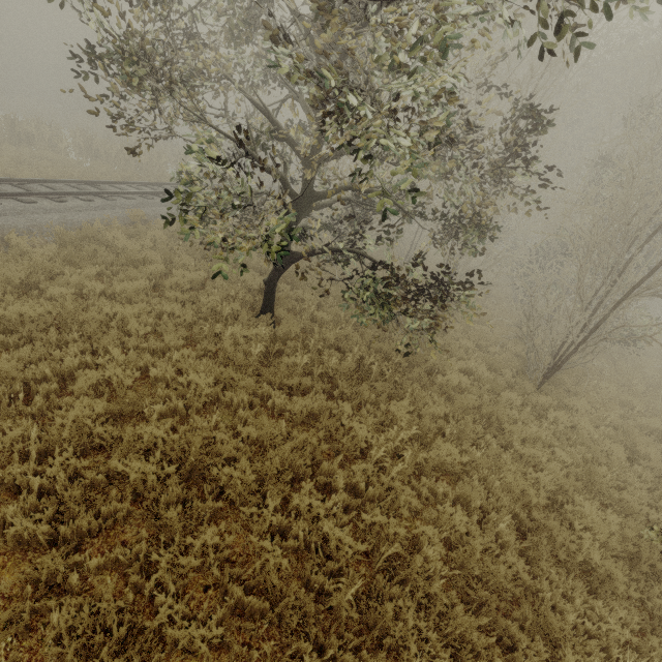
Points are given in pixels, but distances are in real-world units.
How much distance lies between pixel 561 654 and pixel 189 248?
41.0 ft

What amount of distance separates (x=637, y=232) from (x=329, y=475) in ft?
29.2

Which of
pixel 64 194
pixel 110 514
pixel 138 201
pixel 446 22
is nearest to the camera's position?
pixel 446 22

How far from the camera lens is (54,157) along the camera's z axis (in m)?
18.2

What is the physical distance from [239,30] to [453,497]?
35.4 ft

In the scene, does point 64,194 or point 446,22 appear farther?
point 64,194

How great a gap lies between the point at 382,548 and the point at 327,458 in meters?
1.56

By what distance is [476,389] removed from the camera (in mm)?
8930

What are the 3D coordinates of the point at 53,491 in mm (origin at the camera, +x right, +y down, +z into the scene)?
(-3373, 1953, 4020)

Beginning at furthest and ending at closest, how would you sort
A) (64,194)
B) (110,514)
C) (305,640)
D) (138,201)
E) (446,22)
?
(138,201) → (64,194) → (110,514) → (305,640) → (446,22)

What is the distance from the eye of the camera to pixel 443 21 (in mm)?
2703

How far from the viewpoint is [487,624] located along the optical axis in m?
4.02

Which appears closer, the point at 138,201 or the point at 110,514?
the point at 110,514

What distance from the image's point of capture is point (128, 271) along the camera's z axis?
880 cm

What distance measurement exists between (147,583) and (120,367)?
3676mm

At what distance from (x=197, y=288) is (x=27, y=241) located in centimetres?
465

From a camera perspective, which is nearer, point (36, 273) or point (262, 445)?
point (262, 445)

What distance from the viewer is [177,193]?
14.5 feet

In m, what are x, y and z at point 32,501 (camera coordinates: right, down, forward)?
(-3.32, 1.89, 3.68)

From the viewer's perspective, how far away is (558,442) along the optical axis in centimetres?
782

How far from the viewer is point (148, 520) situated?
4.12 metres

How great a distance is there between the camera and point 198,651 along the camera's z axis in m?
3.26

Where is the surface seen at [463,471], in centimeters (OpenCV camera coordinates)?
(256, 269, 636)
